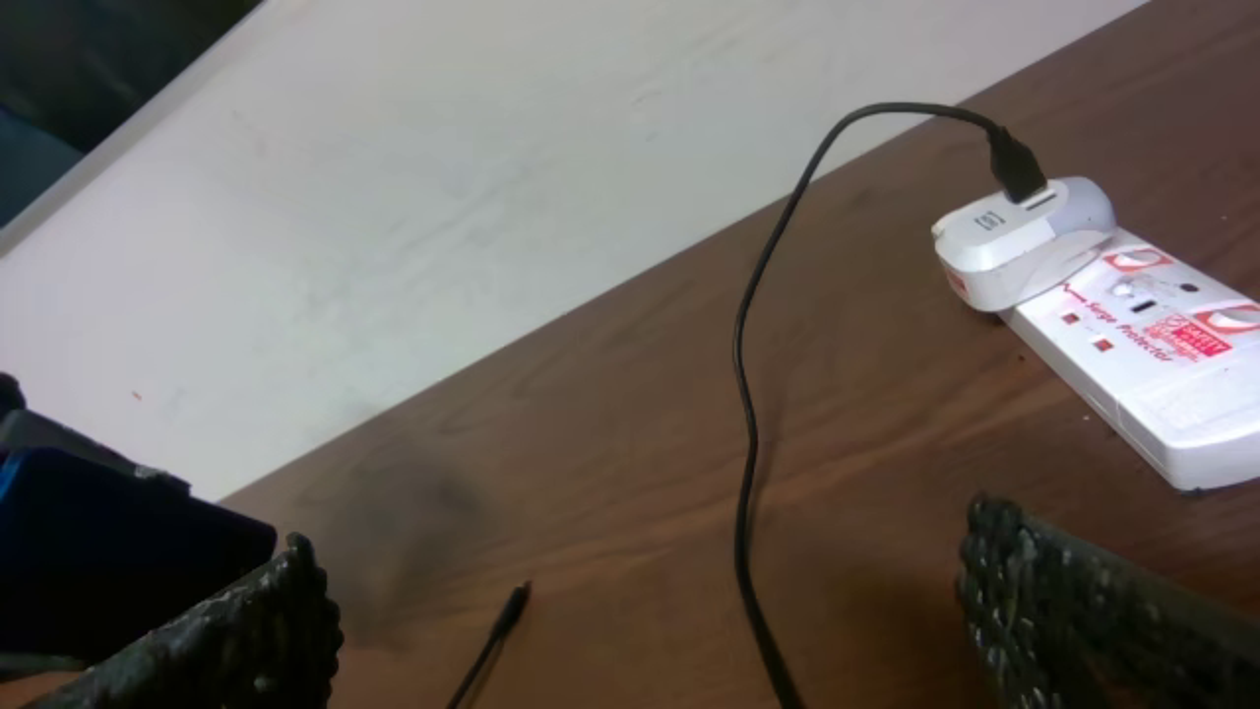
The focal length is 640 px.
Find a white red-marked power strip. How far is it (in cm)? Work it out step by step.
Position in the image: (1138, 327)
Opposite edges: (1106, 418), (1233, 291)
Span in the image = √((1233 - 1106)² + (418 - 291)²) = 180 px
Physical span ≈ 6.6 cm
Depth = focal length × physical span / span in the image = 640 × 6.6 / 180 = 23.5 cm
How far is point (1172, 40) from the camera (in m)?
0.430
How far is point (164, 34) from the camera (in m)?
0.549
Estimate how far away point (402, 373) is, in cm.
70.6
